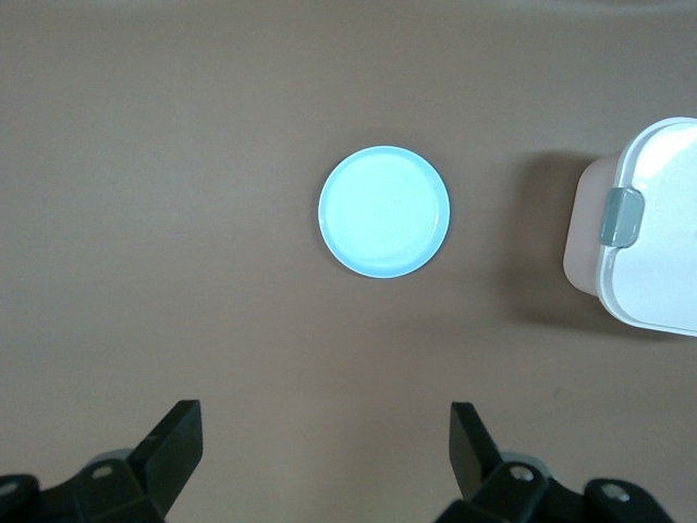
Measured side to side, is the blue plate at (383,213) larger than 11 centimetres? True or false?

true

